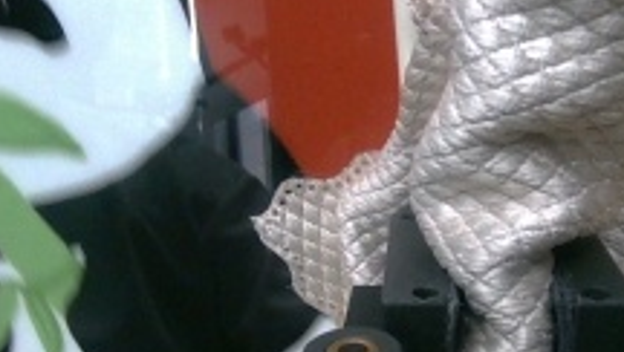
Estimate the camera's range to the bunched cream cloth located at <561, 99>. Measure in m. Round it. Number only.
0.07
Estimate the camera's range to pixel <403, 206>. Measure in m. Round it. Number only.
0.09
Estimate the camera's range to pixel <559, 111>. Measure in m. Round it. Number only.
0.07
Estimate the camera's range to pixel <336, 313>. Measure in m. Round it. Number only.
0.10
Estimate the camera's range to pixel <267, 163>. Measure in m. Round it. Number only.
0.11
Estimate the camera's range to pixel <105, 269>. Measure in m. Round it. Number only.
0.12
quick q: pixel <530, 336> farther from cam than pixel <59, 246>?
no
